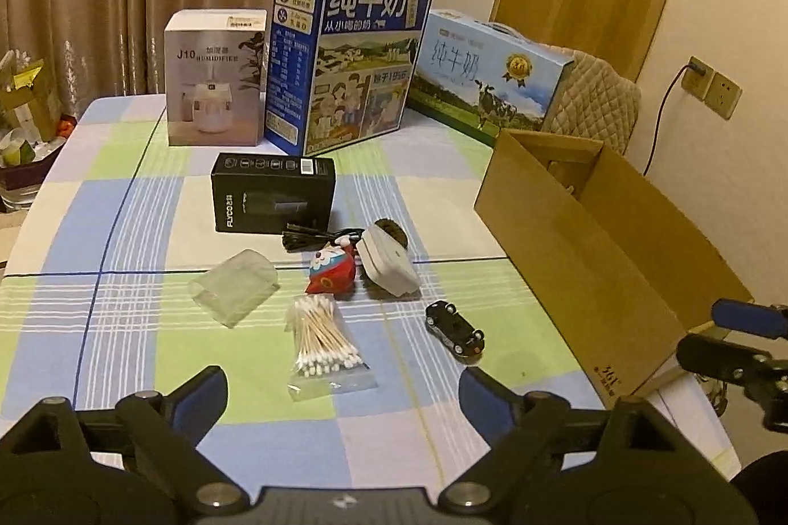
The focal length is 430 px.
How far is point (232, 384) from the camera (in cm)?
33.4
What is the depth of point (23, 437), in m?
0.066
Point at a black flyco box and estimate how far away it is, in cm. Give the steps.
Pixel: (262, 192)
Endpoints: (212, 191), (332, 195)
Size in the image = sqrt((332 - 212)**2 + (195 - 191)**2) = 120 px
Actual size ~ 12.5 cm
Depth = focal length * actual size / size in the image = 430 * 12.5 / 120 = 44.8 cm
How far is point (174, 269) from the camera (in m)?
0.412
